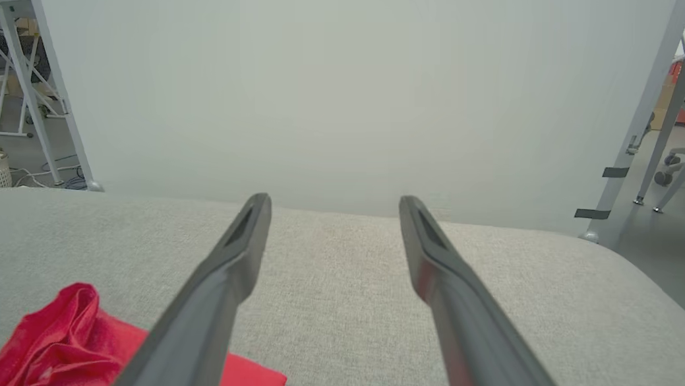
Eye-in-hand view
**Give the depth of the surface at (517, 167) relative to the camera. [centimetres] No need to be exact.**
64cm

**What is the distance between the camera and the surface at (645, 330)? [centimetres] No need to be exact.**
32cm

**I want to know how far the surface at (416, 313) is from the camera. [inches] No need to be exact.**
12in

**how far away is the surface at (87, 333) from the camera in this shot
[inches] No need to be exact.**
9in

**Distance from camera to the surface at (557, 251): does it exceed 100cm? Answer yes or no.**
No

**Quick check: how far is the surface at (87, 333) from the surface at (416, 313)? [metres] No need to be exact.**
0.27m

